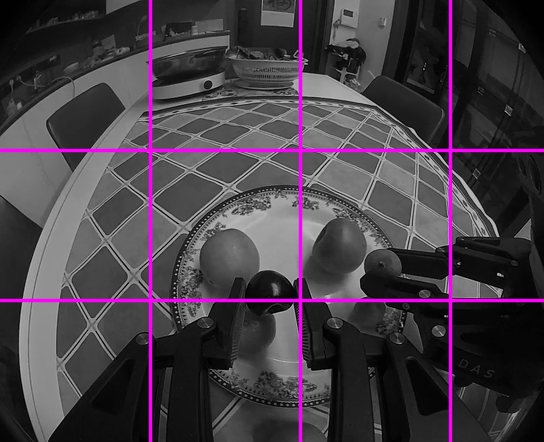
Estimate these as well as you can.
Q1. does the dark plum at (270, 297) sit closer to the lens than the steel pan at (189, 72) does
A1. Yes

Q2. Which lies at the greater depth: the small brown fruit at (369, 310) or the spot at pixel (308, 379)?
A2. That's the small brown fruit at (369, 310).

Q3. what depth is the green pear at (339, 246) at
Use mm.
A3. Its depth is about 158 mm.

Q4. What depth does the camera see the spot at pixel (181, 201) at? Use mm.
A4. Around 238 mm.

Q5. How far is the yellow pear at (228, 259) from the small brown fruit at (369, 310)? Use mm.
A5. ~117 mm

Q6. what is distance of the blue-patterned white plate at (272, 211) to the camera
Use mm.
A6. About 223 mm.

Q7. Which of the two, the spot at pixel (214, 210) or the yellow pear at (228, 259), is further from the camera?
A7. I think the spot at pixel (214, 210).

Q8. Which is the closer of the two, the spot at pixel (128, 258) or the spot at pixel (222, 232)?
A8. It looks like the spot at pixel (222, 232) is nearer.

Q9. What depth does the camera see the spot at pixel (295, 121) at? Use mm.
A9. Roughly 385 mm from the viewpoint.

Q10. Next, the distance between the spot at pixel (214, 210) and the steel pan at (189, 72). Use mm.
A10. ~511 mm

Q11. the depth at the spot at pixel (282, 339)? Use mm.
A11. That's 150 mm.

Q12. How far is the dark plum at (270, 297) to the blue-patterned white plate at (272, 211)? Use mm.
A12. It comes to 128 mm.

